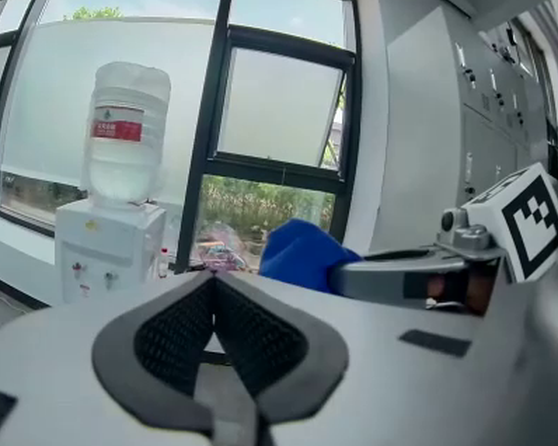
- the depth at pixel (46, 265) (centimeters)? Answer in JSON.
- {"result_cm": 68.6}
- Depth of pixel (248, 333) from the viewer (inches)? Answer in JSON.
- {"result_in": 3.4}
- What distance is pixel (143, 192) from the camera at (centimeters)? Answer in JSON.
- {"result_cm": 55.8}
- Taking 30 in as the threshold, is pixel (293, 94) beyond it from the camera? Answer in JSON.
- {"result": true}
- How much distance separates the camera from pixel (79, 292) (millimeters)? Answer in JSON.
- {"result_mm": 486}
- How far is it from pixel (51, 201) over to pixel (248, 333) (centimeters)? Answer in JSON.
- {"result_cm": 175.7}
